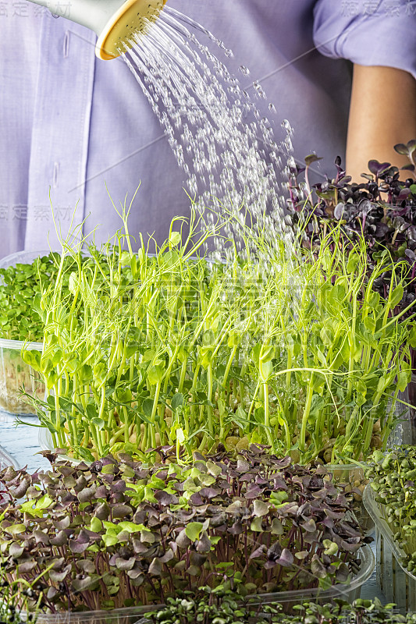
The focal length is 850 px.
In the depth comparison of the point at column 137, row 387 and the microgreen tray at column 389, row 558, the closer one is the microgreen tray at column 389, row 558.
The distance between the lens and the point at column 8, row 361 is 22.0 in.
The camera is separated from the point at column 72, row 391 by 18.7 in.
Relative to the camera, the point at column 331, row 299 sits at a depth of 18.7 in.
